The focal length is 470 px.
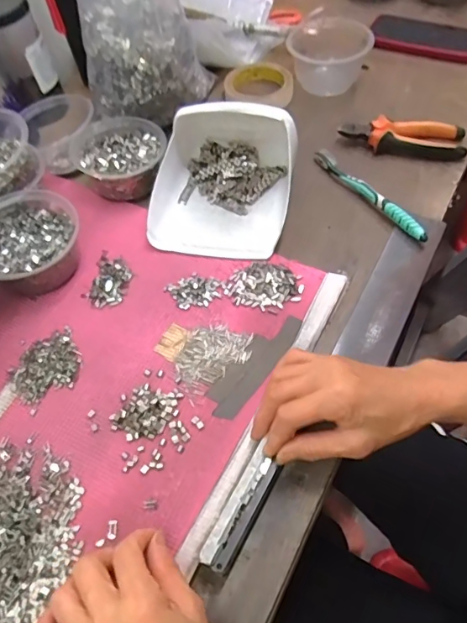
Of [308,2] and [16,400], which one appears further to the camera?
[308,2]

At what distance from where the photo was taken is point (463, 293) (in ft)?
3.393

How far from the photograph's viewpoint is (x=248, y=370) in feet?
1.439

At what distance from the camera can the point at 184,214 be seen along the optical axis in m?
0.555

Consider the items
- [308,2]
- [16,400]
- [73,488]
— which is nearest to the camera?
[73,488]

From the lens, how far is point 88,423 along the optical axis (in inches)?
16.62

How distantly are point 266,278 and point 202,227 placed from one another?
0.362ft

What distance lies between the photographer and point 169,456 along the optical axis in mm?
400

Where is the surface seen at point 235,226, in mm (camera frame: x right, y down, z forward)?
(2, -98, 540)

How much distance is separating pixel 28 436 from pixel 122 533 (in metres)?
0.125

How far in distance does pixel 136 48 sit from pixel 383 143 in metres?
0.315

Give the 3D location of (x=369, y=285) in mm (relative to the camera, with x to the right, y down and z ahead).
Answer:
(138, -27, 481)

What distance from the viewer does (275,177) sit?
56.6cm

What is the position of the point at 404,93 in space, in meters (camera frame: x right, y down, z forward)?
(0.245, -0.313, 0.677)

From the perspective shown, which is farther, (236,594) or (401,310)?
(401,310)

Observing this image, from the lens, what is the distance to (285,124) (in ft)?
1.707

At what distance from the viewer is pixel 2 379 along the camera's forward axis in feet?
1.488

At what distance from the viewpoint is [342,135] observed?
23.98 inches

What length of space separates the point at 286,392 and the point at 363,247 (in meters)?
0.226

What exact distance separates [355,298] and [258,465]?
0.199 meters

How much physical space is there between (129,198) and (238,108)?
0.538ft

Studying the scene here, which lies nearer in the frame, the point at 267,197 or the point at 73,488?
the point at 73,488

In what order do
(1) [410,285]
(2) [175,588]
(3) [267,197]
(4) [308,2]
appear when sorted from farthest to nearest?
1. (4) [308,2]
2. (3) [267,197]
3. (1) [410,285]
4. (2) [175,588]
